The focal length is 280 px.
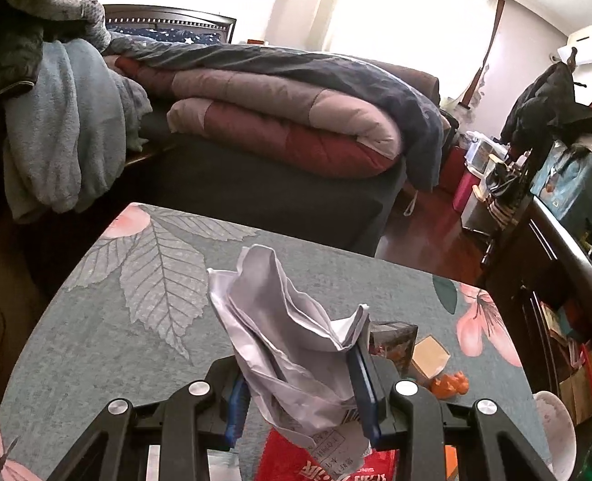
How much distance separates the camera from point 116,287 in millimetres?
222

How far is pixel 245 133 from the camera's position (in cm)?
54.1

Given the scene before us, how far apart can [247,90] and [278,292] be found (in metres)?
0.544

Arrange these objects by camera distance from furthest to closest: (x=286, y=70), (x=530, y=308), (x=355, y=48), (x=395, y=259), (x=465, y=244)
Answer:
(x=355, y=48)
(x=465, y=244)
(x=395, y=259)
(x=530, y=308)
(x=286, y=70)

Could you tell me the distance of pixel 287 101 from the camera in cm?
49.1

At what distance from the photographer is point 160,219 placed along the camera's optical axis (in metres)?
0.317

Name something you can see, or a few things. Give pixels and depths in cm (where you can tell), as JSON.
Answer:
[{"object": "dark cabinet", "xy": [578, 270]}, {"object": "crumpled white paper", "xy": [287, 338], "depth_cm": 9.9}]

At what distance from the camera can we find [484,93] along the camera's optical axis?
6.802 feet

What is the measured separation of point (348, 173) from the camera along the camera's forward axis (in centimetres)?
49.5

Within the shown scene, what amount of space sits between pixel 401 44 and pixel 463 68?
677mm

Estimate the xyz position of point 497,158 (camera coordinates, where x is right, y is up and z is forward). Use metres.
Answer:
(1.455, 0.636, 1.574)

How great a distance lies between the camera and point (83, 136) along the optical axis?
37.9 cm

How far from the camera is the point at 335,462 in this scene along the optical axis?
0.311ft

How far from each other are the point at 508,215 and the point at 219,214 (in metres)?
1.694

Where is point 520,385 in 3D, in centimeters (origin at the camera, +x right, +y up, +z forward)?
(29.4, -18.1, 23.5)

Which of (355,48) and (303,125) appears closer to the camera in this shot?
(303,125)

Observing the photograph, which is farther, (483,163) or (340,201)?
(483,163)

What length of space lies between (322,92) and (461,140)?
2.518 m
